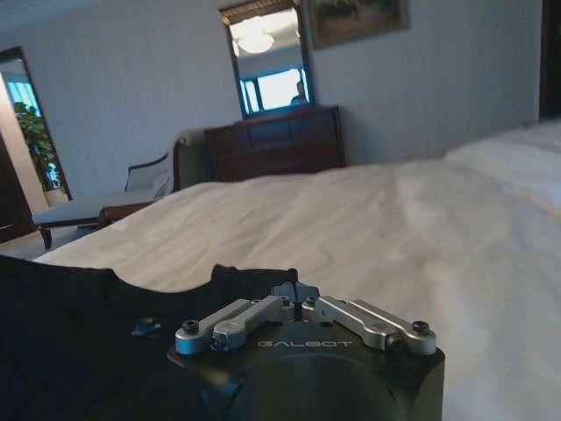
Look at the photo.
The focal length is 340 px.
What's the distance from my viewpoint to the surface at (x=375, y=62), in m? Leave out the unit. 2.95
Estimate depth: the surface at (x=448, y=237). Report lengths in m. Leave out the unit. 0.52
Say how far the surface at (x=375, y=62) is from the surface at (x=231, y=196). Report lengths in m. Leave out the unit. 2.43
